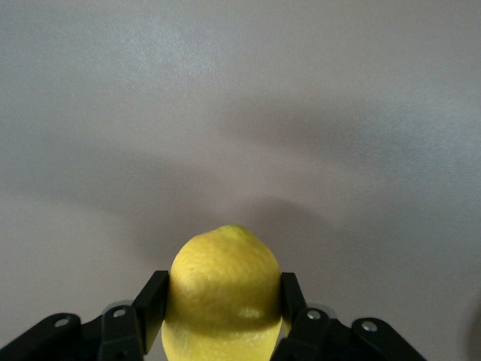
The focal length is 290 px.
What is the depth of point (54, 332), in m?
0.099
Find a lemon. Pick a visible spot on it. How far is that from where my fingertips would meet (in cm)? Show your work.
Where the fingertips would meet: at (224, 294), depth ≈ 16.4 cm
Lemon: at (222, 311), depth ≈ 12.4 cm
Forward = object depth − fingertip depth = 12.4 − 16.4 = -4.0 cm
Right of the fingertips ≈ 0.2 cm
Down from the fingertips ≈ -0.7 cm
Straight-line distance = √(forward² + right² + down²) = √((-4.0)² + 0.2² + (-0.7)²) = 4.1 cm
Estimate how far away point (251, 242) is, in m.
0.148
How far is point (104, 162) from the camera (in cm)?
22.9
